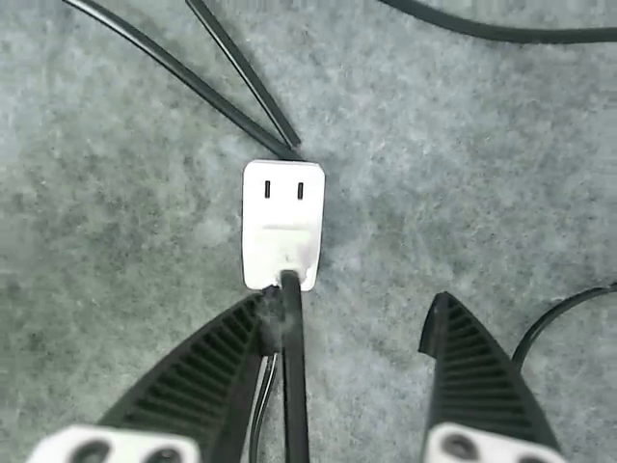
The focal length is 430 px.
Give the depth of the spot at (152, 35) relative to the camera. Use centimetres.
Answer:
17.0
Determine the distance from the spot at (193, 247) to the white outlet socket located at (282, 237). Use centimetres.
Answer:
4.2
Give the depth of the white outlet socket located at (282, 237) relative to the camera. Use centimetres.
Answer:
16.4
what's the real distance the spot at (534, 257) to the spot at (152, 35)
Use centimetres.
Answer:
18.2
